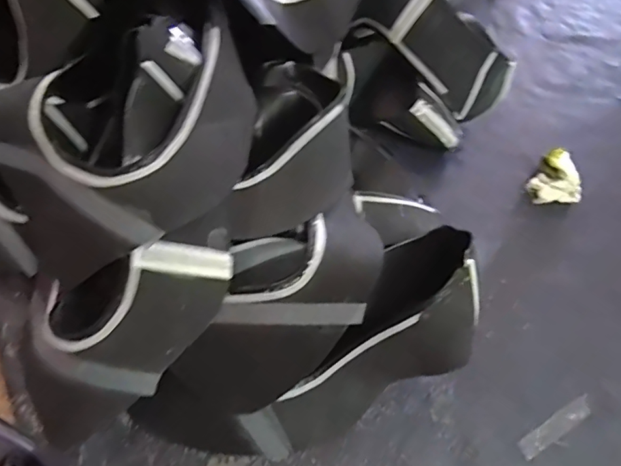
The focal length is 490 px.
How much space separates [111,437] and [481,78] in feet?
1.541

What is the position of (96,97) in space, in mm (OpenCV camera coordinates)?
(-162, -102, 370)

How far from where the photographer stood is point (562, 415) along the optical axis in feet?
1.306

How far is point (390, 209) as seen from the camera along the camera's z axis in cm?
41.8

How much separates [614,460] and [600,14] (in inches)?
23.50

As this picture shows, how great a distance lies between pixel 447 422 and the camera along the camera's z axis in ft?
1.277

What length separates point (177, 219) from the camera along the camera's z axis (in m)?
0.304

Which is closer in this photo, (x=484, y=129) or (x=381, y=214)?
(x=381, y=214)

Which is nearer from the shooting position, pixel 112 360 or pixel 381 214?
pixel 112 360

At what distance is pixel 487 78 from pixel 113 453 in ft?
1.572

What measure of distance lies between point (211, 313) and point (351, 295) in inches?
3.72

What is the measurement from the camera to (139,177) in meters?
0.304

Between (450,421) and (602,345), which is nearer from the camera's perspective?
(450,421)

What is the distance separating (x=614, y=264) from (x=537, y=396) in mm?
164

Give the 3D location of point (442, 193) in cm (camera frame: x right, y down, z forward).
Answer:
(13.5, -4.1, 50.5)

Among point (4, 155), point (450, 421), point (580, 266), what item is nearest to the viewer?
point (4, 155)

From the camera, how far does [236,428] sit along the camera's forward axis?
0.362 meters

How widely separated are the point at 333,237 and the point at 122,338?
0.156 meters

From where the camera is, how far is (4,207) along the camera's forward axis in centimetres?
40.2

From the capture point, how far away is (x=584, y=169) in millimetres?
530

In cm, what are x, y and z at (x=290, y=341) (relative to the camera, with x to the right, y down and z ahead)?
(-1.4, 7.5, 33.8)

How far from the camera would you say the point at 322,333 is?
1.105 ft

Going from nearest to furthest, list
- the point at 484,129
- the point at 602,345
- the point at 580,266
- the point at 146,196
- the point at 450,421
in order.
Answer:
1. the point at 146,196
2. the point at 450,421
3. the point at 602,345
4. the point at 580,266
5. the point at 484,129
